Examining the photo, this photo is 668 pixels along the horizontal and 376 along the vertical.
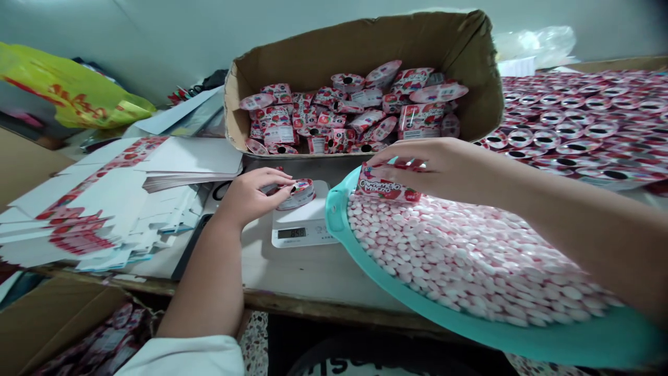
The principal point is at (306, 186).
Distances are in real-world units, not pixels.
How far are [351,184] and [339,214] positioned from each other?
78 millimetres

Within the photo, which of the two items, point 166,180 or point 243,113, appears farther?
point 243,113

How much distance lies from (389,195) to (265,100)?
400mm

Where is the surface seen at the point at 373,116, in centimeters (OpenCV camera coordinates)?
(15.0, -20.8, 36.9)

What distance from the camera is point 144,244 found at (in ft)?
0.998

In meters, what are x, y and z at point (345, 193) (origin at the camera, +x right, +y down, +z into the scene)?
(0.061, 0.014, 0.259)

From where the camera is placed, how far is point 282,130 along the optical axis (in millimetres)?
441

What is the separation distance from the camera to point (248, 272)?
0.947 ft

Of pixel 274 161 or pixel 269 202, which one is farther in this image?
pixel 274 161

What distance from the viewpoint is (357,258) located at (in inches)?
7.43

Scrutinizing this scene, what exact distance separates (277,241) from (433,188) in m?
0.264

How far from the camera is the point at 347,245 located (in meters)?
0.199

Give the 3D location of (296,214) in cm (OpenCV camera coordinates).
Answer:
(-2.0, 7.2, 32.0)

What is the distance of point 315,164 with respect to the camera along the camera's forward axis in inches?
18.63

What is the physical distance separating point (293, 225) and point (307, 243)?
0.169 feet

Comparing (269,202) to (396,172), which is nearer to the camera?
(396,172)

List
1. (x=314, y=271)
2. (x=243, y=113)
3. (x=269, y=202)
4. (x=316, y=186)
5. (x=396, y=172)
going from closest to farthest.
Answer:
(x=396, y=172) → (x=269, y=202) → (x=314, y=271) → (x=316, y=186) → (x=243, y=113)

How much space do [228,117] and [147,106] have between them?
34.41 inches

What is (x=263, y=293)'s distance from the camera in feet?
0.849

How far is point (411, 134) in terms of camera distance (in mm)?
371

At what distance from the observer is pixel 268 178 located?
243mm

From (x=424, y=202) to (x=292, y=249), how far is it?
24.8 centimetres

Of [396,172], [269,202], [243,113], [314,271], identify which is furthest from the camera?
[243,113]
